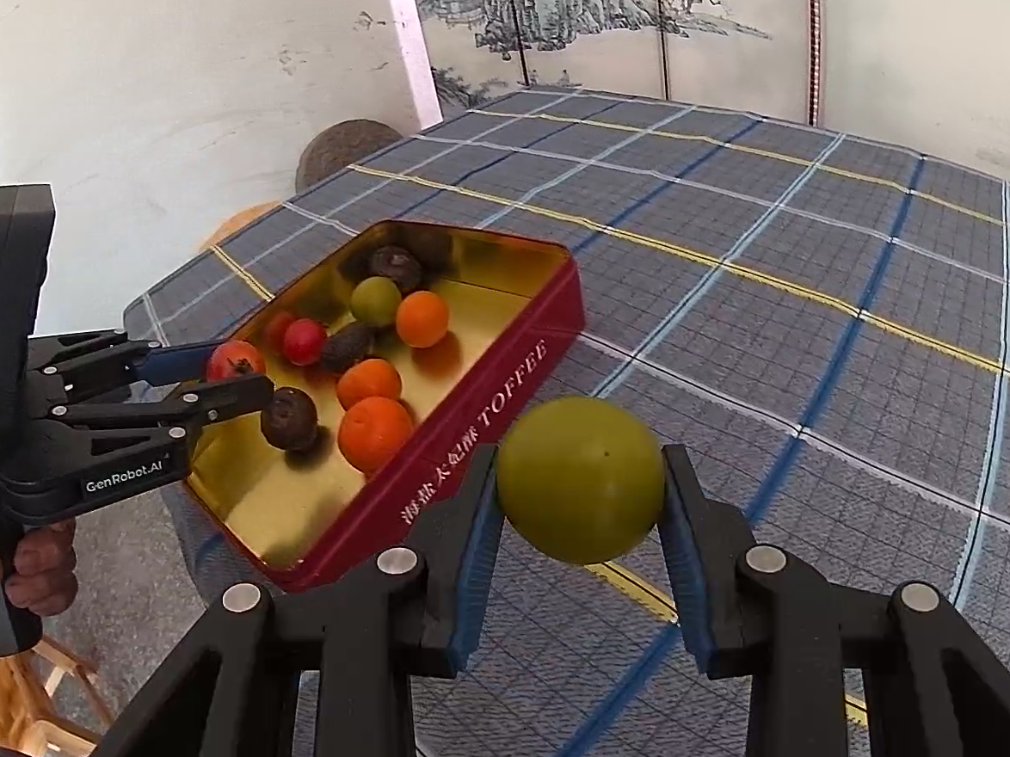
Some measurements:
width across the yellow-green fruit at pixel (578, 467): 3.5 cm.
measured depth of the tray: 23.7 cm.
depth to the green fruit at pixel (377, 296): 33.5 cm.
